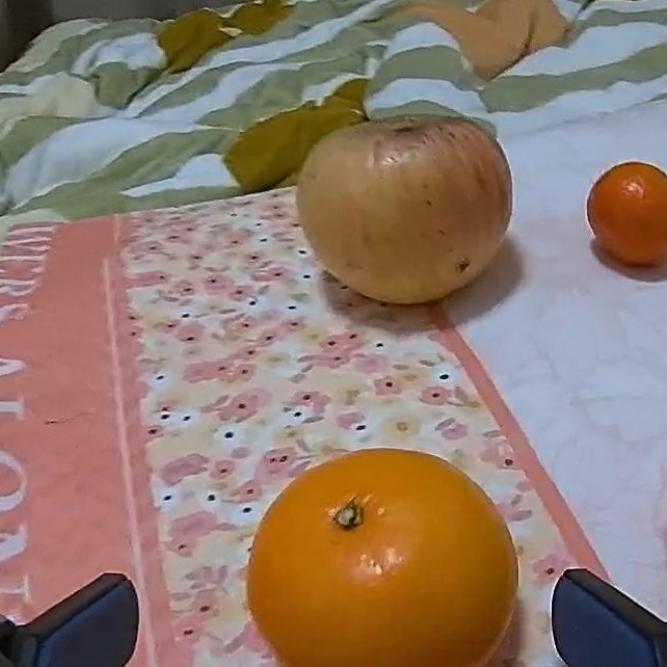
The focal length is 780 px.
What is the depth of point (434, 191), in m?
0.230
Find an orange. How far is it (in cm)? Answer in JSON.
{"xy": [383, 567], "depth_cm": 14.9}
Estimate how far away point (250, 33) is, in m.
1.055
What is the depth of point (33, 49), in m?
1.112
